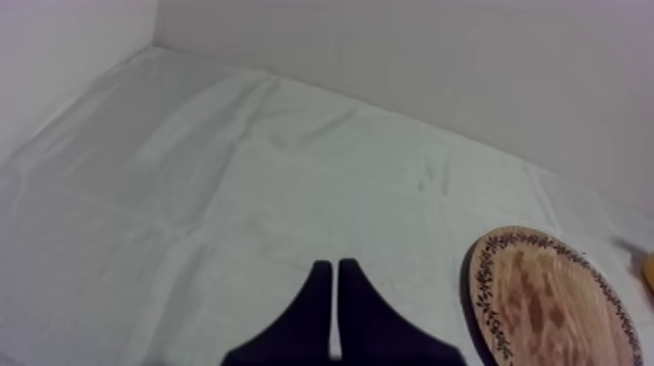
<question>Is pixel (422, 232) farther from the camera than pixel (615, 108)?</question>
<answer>No.</answer>
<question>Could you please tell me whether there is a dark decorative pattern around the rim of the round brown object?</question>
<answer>Yes, a dark decorative pattern runs around its rim.</answer>
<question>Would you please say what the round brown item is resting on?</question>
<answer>It is resting on a white, creased sheet-like surface.</answer>
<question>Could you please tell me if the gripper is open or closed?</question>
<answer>The gripper is closed or very nearly so, with just a thin gap between its fingertips.</answer>
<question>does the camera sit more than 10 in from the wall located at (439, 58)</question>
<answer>Yes.</answer>
